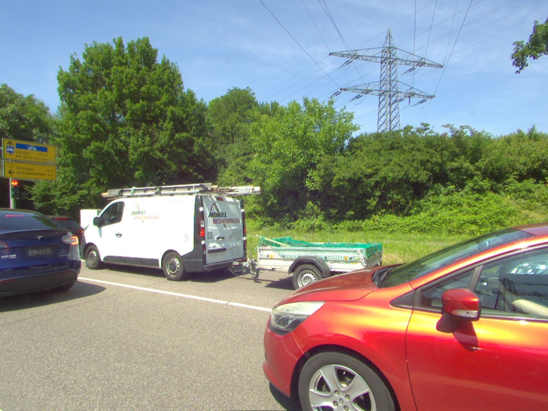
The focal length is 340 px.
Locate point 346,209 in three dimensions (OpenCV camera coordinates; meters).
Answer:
(3.93, 0.21, 18.66)

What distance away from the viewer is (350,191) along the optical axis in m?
18.3

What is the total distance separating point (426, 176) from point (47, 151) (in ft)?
76.6

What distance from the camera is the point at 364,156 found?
18800 mm

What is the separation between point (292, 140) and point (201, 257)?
1250 centimetres

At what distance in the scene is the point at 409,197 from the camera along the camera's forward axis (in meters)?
17.5

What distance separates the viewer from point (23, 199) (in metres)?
45.8

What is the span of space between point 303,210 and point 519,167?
11.4 meters

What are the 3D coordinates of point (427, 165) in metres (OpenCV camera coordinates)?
(8.27, -2.09, 18.61)

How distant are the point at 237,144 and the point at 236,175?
7478 mm

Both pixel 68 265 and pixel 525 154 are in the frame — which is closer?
pixel 68 265

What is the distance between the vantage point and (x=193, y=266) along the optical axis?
7207 millimetres

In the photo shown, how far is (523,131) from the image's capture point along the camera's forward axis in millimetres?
20820

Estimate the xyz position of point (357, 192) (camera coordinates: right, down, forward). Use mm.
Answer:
(4339, -652, 17923)

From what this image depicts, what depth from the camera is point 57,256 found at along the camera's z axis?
5.56 m

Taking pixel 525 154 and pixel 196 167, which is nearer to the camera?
pixel 525 154

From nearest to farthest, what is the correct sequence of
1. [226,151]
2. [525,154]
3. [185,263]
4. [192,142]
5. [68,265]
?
[68,265] < [185,263] < [525,154] < [192,142] < [226,151]

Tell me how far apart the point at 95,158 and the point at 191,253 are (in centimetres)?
1974

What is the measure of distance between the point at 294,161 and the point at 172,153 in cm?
935

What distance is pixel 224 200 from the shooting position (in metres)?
7.97

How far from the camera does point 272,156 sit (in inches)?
804

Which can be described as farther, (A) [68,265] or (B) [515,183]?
(B) [515,183]

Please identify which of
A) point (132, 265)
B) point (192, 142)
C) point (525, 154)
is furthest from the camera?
point (192, 142)
